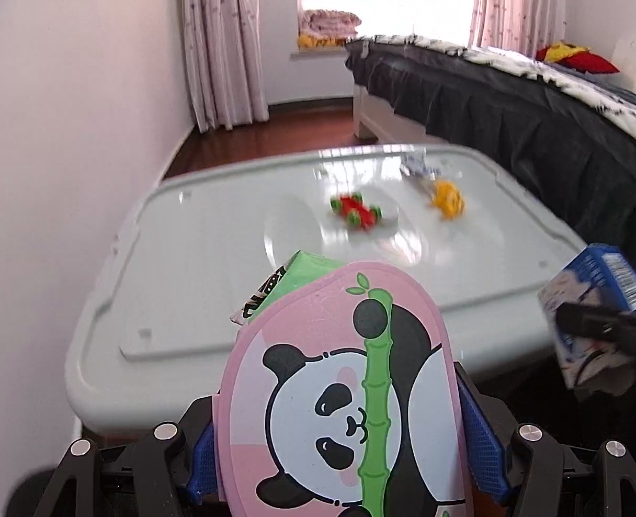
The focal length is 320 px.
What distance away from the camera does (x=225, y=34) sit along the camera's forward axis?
157.2 centimetres

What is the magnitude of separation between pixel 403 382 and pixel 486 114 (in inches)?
25.49

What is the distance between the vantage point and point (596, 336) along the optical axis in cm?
11.8

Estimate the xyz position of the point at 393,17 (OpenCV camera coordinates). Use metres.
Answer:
(0.495, -1.828, 1.867)

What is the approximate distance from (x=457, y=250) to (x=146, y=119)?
130.3 cm

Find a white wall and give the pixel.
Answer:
[34, 158]

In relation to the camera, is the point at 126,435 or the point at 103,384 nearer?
the point at 126,435

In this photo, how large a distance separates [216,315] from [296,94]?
84.43 inches

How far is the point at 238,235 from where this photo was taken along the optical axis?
0.40m

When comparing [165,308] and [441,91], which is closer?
[165,308]

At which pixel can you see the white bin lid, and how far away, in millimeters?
(202, 263), 366 millimeters

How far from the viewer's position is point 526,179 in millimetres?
451

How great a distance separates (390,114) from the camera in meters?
1.16

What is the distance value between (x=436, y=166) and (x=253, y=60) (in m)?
1.72

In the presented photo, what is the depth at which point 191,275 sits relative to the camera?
0.35 meters

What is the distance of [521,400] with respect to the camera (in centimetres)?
46.7

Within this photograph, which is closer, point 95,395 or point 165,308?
point 95,395

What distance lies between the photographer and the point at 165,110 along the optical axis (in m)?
1.34

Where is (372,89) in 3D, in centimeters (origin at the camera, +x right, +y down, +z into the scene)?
(19.0, -65.1, 110.1)
